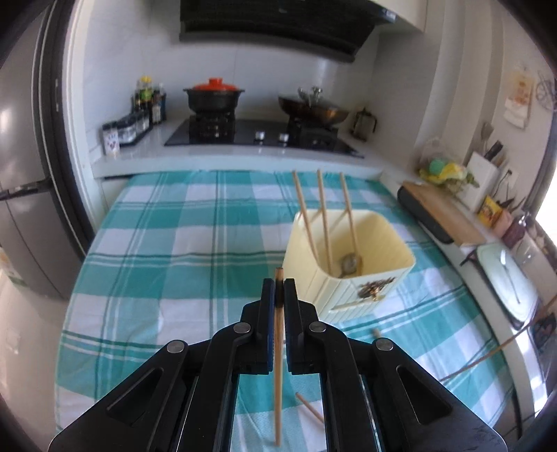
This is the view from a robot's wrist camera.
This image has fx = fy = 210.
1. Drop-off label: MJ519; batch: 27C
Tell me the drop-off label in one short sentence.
The drop-off label is MJ519.
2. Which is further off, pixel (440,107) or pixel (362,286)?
pixel (440,107)
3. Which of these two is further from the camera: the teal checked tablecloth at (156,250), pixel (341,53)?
pixel (341,53)
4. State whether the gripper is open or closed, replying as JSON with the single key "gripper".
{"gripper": "open"}
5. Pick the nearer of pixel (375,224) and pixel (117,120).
pixel (375,224)
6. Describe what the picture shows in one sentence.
A robot's dark, fanned-out gripper reaches over a blue-green checked surface in a kitchen, where a white container holds long wooden-handled utensils and a red pot and a wok sit on a black stove behind it.
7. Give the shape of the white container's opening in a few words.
Roughly square
